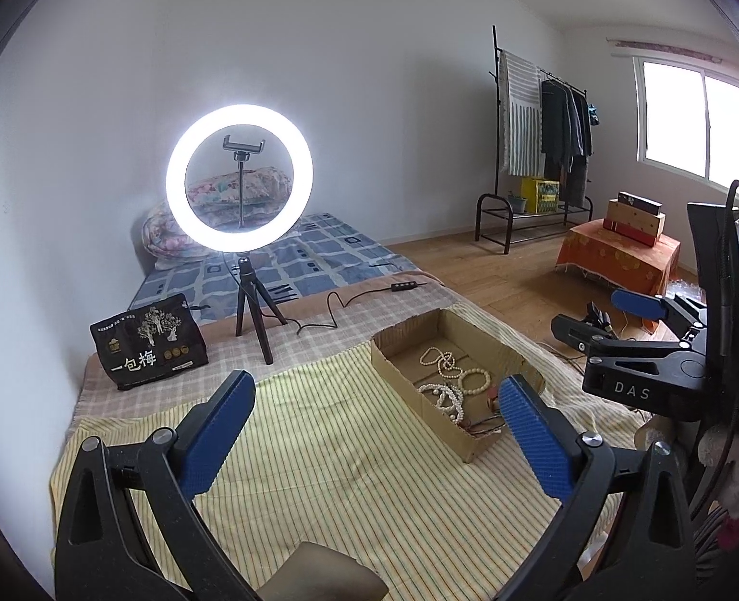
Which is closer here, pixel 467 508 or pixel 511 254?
pixel 467 508

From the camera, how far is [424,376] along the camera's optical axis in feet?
1.564

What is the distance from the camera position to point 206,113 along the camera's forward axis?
1.197 meters

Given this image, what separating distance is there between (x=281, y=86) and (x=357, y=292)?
54.48 inches

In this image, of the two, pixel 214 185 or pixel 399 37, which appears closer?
pixel 214 185

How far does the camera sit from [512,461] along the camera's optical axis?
1.048ft

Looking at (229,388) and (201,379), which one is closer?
(229,388)

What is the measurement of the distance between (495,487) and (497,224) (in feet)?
7.870

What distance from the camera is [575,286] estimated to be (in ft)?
4.634

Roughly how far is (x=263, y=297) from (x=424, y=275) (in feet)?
1.558

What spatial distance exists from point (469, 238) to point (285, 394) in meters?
2.038

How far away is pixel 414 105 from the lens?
1663mm

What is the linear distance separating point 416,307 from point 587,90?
328.9cm

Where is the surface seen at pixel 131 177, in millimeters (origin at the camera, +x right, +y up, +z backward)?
(-1050, 525, -897)

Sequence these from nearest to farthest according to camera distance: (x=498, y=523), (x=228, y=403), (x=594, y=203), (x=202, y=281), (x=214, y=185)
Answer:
(x=228, y=403) < (x=498, y=523) < (x=202, y=281) < (x=214, y=185) < (x=594, y=203)

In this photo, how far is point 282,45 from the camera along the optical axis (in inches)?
45.92

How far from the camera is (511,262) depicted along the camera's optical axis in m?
1.735

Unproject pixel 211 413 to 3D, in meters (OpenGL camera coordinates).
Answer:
(-0.053, -0.038, -0.083)

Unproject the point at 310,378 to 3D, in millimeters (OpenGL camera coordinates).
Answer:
(-102, -134, -492)

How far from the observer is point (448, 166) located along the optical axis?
1984mm

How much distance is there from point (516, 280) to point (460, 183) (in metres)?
0.996

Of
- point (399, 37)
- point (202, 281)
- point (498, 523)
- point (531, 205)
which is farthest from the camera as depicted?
point (531, 205)

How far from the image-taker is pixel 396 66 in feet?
4.849
